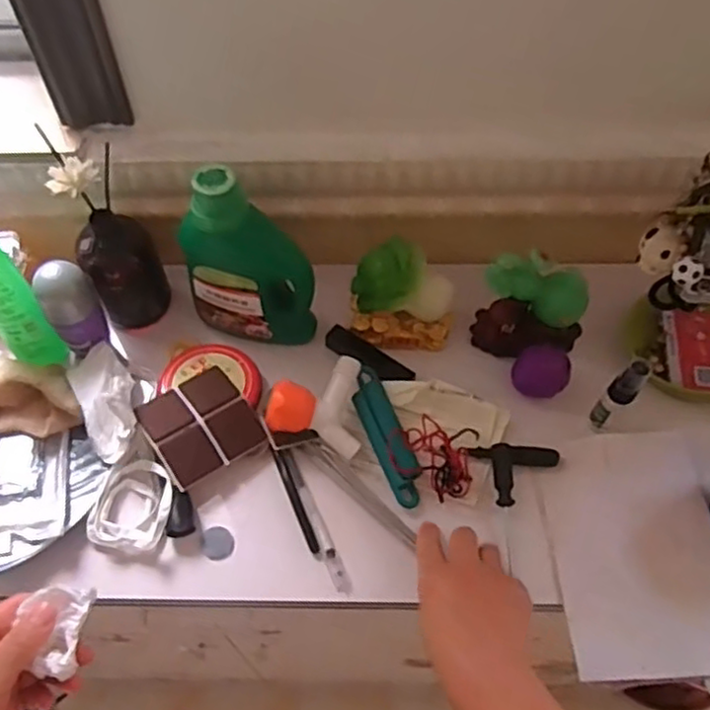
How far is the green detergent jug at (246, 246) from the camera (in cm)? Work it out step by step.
Edges: (222, 166), (268, 343)
True span ≈ 14.8 cm
Apparent span = sqrt((268 - 222)^2 + (343 - 166)^2) = 183 px
Focal length ≈ 680 px
Distance from the camera = focal length * true span / apparent span = 680 * 14.8 / 183 = 55.0 cm
